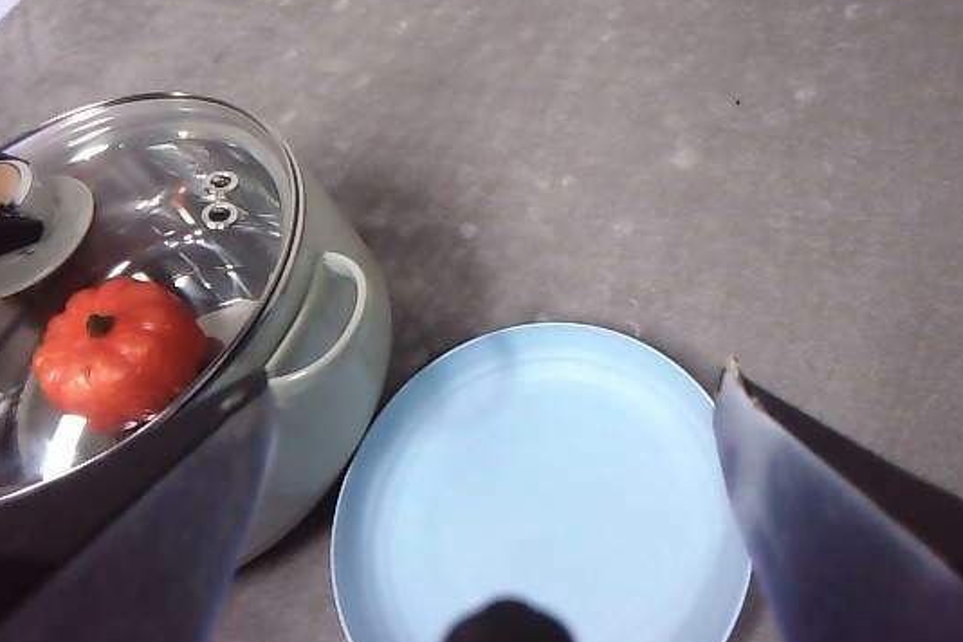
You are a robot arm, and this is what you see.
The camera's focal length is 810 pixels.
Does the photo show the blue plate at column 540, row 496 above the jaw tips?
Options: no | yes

no

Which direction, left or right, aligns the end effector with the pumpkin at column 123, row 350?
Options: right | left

left

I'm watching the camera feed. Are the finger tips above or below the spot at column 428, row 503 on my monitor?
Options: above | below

above

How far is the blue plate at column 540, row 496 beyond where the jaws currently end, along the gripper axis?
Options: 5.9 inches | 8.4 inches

8.4 inches

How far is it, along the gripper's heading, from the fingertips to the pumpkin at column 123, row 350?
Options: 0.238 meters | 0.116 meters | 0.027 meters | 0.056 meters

0.238 meters

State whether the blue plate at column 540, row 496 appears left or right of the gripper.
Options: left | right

right

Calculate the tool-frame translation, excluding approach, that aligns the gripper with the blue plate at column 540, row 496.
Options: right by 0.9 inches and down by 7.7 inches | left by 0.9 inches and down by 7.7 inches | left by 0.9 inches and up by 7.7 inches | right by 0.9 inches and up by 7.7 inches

right by 0.9 inches and down by 7.7 inches

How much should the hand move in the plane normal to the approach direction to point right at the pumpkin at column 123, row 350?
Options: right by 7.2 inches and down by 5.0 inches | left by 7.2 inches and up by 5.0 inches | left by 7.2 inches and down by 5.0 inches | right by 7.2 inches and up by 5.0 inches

left by 7.2 inches and down by 5.0 inches

